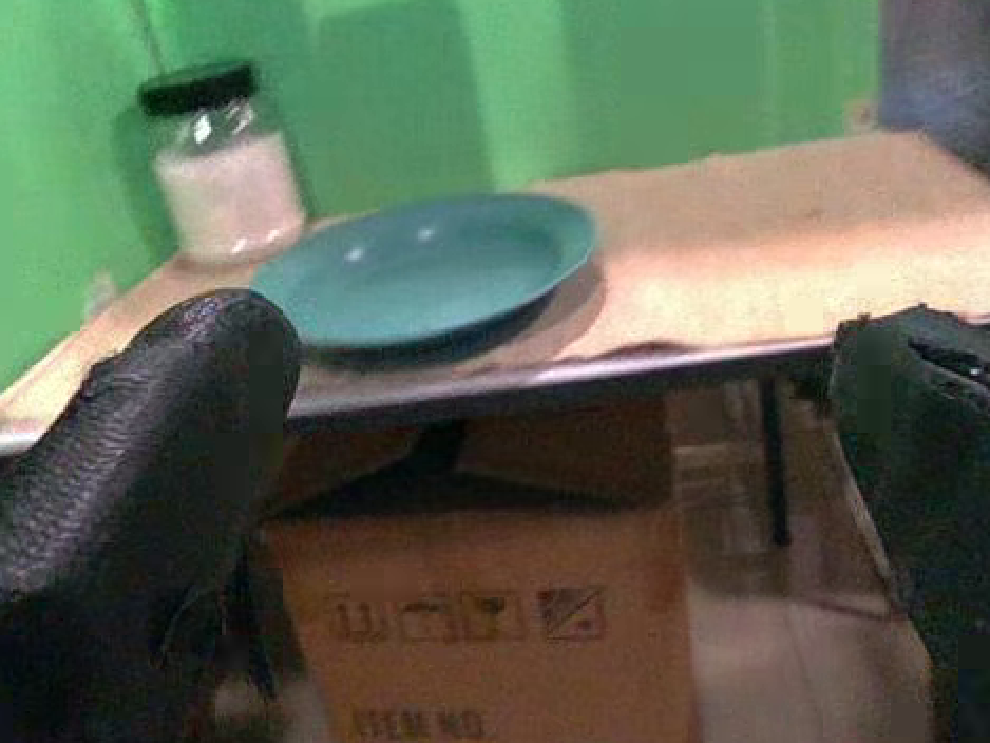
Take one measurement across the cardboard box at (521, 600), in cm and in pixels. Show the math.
Real size ≈ 31.9 cm
Edge pixels: (293, 623), (684, 584)
Size in the image = √((684 − 293)² + (623 − 584)²) = 393 px
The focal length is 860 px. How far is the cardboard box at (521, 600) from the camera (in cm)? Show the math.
Depth = focal length × real size ÷ size in the image = 860 × 31.9 ÷ 393 = 69.8 cm
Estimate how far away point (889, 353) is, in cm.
8.8
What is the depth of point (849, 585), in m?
1.057
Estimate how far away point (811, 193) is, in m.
0.609
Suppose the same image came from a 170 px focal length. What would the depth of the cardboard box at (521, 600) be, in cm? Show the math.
Depth = focal length × real size ÷ size in the image = 170 × 31.9 ÷ 393 = 13.8 cm
